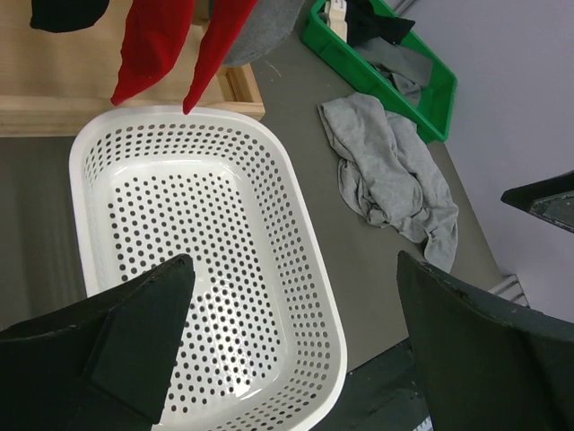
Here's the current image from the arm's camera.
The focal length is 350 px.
i need the depth for the surface at (116, 151)
Use centimetres.

38.5 centimeters

Tell which is farther away: the surface at (50, 395) or the surface at (171, 308).

The surface at (171, 308)

Who's farther from the camera here, the surface at (468, 59) or the surface at (70, 257)?

The surface at (468, 59)

How far back from the lens is the surface at (33, 355)? Use centimetres.

5.9 centimeters

